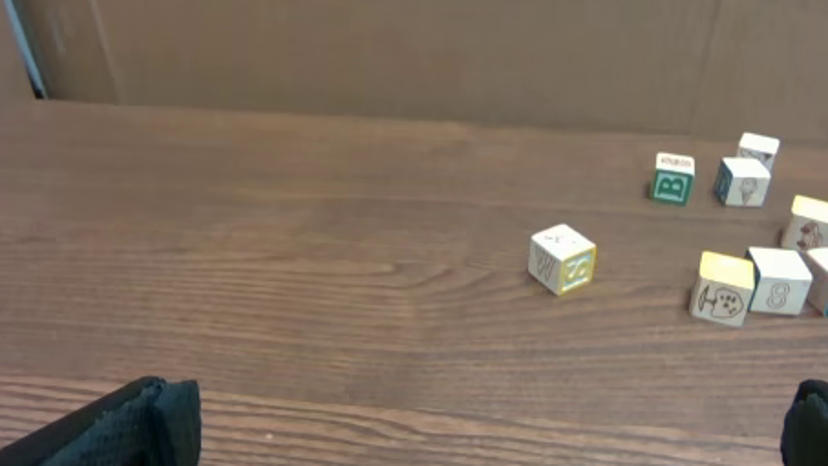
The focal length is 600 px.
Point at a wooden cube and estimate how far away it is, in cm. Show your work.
Pixel: (781, 267)
Opposite edges: (779, 249), (779, 313)
Size in pixels = 313 - 249 = 64 px
Physical size ≈ 4.0 cm
Distance = focal length * physical size / size in pixels = 600 * 4.0 / 64 = 37.5 cm
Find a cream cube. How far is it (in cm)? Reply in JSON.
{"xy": [808, 234], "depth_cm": 42.0}
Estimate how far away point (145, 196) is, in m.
0.479
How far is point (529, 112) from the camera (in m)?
0.630
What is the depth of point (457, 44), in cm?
60.4
